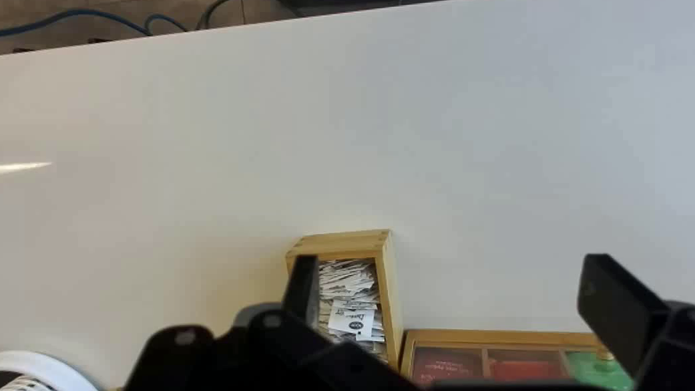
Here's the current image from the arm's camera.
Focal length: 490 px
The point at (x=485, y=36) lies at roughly 16.5 inches from the camera.
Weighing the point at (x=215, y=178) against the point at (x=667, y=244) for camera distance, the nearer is the point at (x=667, y=244).
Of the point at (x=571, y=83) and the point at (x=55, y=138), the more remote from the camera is the point at (x=55, y=138).
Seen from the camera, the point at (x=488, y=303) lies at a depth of 18.5 inches.
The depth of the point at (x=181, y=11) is 54.8 inches.
